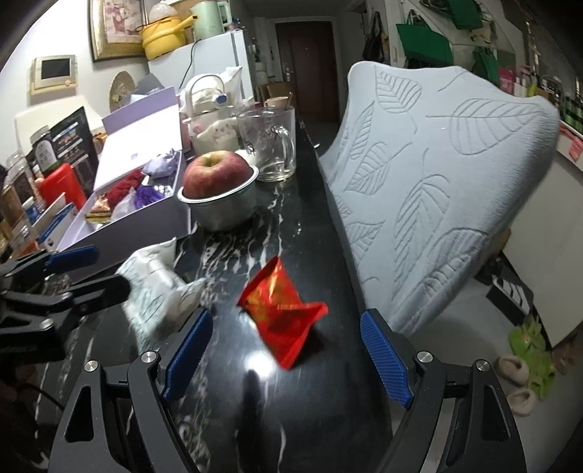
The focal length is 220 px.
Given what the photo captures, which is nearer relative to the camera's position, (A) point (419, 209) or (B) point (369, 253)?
(A) point (419, 209)

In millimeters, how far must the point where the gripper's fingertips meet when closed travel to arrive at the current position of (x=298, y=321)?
16

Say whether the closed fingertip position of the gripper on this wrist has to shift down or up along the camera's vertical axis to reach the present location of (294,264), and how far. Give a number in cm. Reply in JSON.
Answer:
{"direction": "up", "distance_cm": 2.1}

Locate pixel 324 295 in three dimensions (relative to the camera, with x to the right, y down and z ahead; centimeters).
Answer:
(3.2, 3.9, 18.3)

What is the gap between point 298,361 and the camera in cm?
14.4

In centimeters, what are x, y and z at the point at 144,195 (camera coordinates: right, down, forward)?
(-22.3, -8.2, 29.5)

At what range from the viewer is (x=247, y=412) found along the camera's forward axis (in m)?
0.119

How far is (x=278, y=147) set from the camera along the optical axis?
0.288 meters

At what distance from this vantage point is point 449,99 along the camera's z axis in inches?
7.79

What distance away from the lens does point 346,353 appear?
0.144 m

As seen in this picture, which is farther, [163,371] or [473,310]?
[473,310]

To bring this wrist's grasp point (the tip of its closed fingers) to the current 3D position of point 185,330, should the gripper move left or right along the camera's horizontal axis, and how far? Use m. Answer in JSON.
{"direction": "left", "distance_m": 0.047}

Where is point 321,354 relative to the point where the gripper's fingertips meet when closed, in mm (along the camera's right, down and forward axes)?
(24, 39, 17)

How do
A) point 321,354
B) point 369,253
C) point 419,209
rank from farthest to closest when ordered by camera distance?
point 369,253, point 419,209, point 321,354

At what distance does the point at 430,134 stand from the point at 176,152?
0.445m

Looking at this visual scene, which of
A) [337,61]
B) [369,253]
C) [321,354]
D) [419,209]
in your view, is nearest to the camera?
[321,354]

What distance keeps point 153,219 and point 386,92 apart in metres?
0.432

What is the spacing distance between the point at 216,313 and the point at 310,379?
95 millimetres

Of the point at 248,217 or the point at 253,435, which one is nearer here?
the point at 253,435

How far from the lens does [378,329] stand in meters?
0.095

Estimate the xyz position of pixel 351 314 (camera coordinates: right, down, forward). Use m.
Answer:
(0.051, 0.052, 0.167)

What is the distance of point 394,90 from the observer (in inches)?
11.58

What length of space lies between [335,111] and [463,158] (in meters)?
3.865

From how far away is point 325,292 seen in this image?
18.5cm

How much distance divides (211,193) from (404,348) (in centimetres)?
20.7

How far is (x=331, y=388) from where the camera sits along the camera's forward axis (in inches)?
4.98

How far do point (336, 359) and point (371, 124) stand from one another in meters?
0.400
